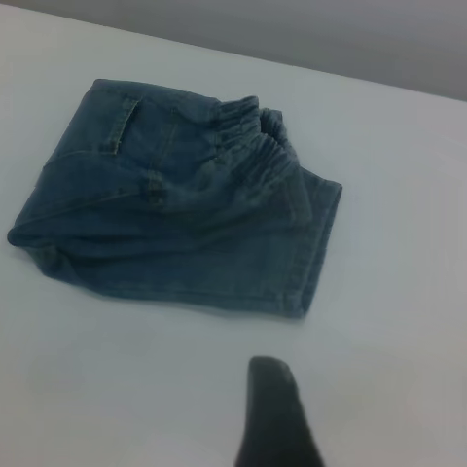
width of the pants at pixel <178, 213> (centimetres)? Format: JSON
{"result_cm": 29}
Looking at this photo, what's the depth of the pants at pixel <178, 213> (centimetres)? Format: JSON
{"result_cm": 52}
